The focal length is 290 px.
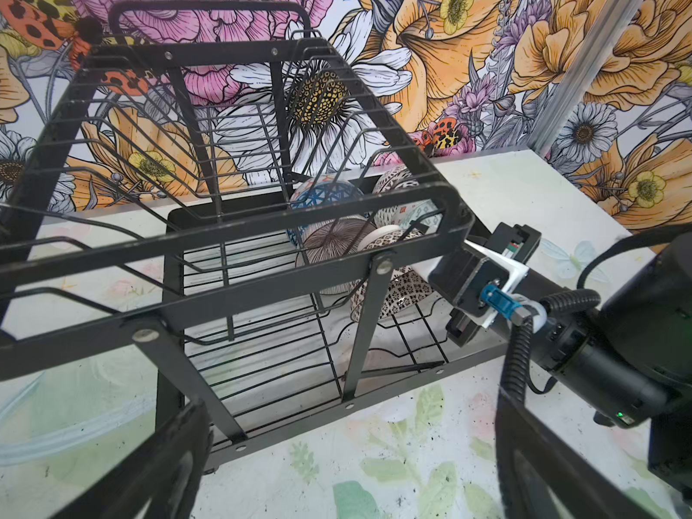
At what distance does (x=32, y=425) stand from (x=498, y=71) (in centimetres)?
82.0

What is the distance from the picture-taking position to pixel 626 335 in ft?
0.53

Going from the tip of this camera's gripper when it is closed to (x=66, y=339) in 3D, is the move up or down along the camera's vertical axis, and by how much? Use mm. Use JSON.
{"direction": "up", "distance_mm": 22}

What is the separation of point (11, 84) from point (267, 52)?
33.3 centimetres

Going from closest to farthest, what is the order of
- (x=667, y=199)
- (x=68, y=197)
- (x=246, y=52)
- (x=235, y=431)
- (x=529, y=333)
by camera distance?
1. (x=529, y=333)
2. (x=235, y=431)
3. (x=246, y=52)
4. (x=68, y=197)
5. (x=667, y=199)

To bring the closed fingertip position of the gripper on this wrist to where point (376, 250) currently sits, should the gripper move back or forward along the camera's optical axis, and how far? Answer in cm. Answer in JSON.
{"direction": "forward", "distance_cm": 3.2}

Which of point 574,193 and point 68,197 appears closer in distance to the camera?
point 68,197

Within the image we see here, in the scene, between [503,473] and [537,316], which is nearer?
[503,473]

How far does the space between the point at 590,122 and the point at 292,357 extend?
75.8cm

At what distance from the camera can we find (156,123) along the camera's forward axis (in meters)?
0.43

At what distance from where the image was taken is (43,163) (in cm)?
15.5

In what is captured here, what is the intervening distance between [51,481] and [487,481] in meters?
0.40

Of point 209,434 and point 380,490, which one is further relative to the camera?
point 380,490

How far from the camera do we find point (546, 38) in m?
0.53

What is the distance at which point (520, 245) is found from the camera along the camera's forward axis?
212mm

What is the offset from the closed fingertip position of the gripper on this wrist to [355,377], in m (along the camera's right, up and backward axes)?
(0.006, -0.040, -0.139)

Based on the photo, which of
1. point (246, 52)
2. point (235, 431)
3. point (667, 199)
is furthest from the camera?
point (667, 199)

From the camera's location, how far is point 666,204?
52.5 cm

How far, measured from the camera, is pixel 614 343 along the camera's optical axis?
6.72 inches

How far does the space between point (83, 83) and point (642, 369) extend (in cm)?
40.0

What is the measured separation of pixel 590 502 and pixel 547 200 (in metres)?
0.64

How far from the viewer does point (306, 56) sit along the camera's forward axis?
11.61 inches

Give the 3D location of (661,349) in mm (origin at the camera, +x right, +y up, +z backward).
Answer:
(164, -43, -148)

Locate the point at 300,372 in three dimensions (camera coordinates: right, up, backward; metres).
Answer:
(-0.051, -0.119, -0.336)

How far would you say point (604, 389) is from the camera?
0.19 meters

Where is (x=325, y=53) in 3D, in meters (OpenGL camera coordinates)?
(-0.021, 0.197, -0.292)

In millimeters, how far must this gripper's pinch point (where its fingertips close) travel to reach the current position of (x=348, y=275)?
55
